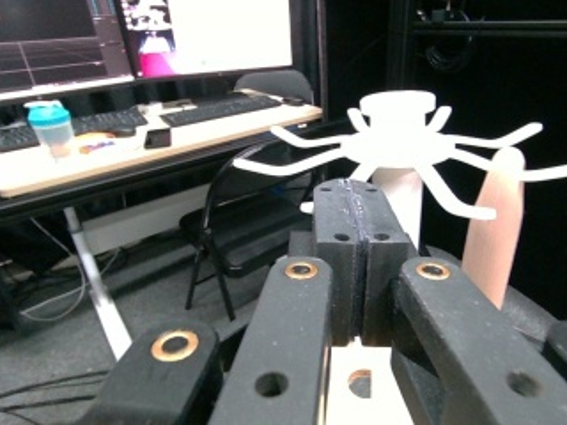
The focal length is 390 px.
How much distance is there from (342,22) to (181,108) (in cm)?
68.7

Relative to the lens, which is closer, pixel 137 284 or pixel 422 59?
pixel 422 59

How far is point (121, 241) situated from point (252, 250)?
0.690 metres

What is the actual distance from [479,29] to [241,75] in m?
1.050

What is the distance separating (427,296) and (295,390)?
0.103 ft

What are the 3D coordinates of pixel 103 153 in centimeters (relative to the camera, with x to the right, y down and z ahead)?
(-50.4, -16.8, 113.4)

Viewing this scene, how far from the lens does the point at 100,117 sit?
4.656 ft

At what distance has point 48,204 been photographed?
88.1 centimetres

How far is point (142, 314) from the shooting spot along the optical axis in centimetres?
162.7

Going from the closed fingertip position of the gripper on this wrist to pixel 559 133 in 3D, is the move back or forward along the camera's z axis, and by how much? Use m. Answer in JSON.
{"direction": "forward", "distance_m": 0.933}

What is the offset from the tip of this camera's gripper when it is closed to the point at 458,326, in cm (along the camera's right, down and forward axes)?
(0.8, 1.6, -5.1)

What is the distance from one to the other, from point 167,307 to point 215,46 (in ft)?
3.513

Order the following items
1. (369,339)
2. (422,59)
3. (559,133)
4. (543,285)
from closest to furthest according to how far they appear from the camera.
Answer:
(369,339)
(559,133)
(543,285)
(422,59)

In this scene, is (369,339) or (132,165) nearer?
(369,339)

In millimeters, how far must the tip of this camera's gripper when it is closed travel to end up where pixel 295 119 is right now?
1320

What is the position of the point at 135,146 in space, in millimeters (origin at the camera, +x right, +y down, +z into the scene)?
(-433, -197, 1179)

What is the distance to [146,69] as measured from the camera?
1.431 meters

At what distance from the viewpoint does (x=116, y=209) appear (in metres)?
1.657

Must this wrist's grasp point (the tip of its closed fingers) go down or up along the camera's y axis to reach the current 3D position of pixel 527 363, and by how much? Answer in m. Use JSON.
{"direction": "down", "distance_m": 0.019}

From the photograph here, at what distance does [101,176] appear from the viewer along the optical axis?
0.971m

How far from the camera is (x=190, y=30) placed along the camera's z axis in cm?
145.2

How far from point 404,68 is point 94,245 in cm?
134.0

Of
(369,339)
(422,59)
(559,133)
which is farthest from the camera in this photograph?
(422,59)

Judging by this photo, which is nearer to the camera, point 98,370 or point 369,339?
point 369,339

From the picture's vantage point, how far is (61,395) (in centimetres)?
131.5

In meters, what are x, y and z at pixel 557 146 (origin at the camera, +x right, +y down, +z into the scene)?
(0.807, -0.196, 1.058)

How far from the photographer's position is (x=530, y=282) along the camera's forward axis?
1.269 m
